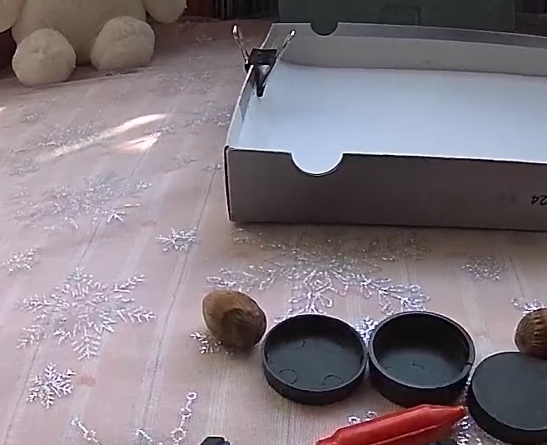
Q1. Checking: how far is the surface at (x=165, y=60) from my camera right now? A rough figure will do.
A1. About 49cm.

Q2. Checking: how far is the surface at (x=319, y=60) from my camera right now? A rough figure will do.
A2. About 46cm.

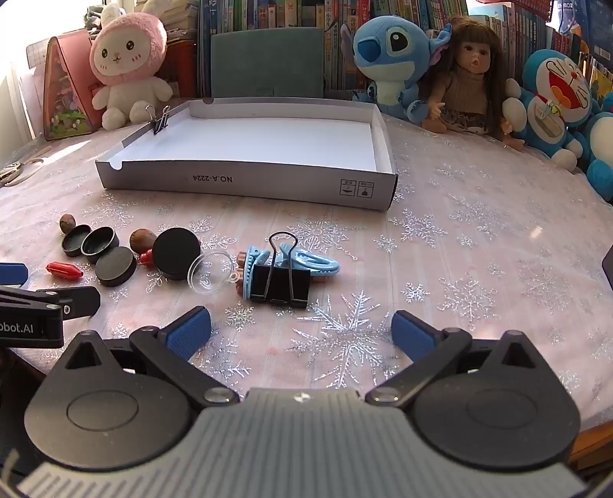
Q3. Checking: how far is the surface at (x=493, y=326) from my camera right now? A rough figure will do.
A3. About 15cm.

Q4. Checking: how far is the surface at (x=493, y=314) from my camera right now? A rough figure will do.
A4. About 16cm.

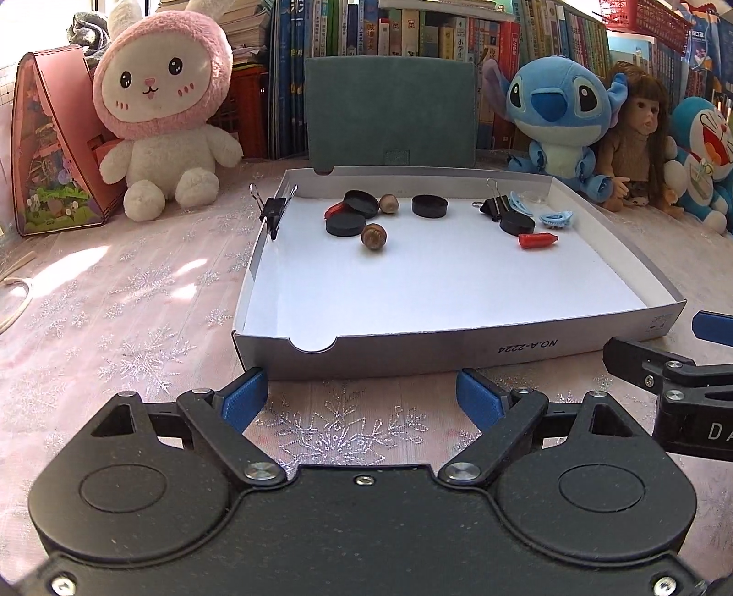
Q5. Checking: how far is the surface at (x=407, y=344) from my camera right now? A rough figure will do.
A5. About 15cm.

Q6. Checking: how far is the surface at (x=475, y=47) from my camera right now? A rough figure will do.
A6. About 40cm.

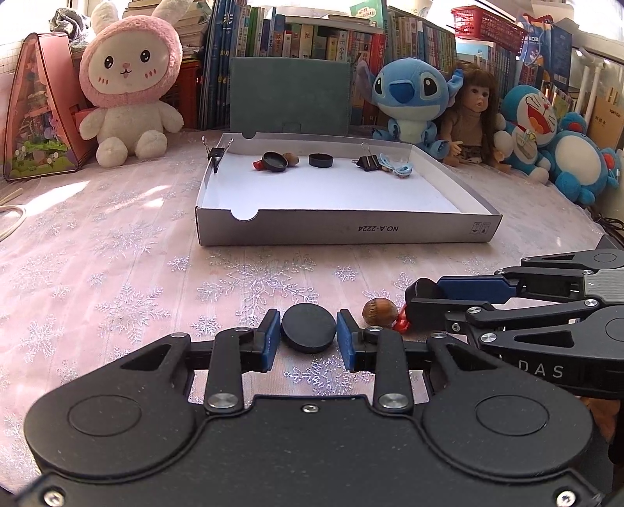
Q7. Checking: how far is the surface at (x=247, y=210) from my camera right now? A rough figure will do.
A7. About 28cm.

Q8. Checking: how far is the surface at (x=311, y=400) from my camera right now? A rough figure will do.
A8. About 6cm.

